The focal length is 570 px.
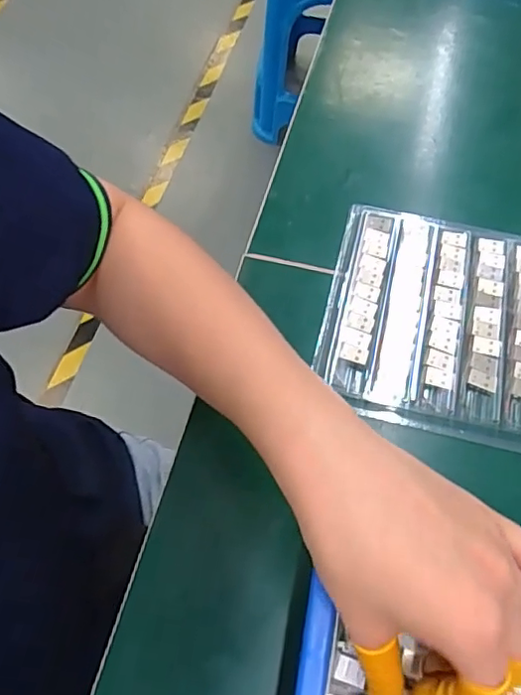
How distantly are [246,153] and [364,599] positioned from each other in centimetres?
188.9

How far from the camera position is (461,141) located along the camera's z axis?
1.552 ft

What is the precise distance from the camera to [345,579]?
0.22 metres

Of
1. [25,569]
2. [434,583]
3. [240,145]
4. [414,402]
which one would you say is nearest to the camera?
[434,583]

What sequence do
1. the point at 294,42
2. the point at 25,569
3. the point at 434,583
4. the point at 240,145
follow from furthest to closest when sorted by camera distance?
the point at 240,145, the point at 294,42, the point at 25,569, the point at 434,583

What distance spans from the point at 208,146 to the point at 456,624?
196.4cm

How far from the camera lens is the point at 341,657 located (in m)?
0.29

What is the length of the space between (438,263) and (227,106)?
5.642ft

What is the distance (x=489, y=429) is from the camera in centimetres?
34.3

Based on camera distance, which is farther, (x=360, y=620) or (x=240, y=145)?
(x=240, y=145)

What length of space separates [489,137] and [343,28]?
239mm

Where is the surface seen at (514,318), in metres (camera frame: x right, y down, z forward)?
(0.176, -0.021, 0.378)

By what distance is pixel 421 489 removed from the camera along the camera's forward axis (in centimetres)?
23.2

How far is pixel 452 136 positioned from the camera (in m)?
0.48

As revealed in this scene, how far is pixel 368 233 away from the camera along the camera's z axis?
41.3 centimetres

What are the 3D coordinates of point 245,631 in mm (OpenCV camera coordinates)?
(-6, 149, 311)

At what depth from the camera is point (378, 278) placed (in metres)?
0.40

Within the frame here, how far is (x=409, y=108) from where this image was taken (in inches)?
19.36

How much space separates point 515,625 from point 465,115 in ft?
1.37

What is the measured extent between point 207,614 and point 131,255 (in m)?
0.20

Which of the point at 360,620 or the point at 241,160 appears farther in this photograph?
the point at 241,160

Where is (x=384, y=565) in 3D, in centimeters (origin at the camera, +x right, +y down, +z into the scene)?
(4.8, 8.1, 21.5)

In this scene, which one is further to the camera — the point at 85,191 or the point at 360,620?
the point at 85,191
